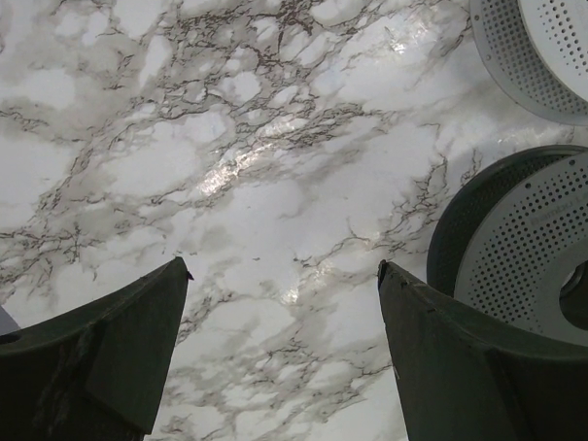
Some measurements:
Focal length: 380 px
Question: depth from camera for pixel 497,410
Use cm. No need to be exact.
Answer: Maybe 6 centimeters.

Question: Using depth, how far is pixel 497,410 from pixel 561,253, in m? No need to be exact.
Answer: That's roughly 0.24 meters.

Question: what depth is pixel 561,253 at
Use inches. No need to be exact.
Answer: It's about 10 inches away.

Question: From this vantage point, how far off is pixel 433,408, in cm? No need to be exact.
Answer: 9 centimeters.

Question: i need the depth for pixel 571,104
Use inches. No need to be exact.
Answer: It's about 11 inches away.

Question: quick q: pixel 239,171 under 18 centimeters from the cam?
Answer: No

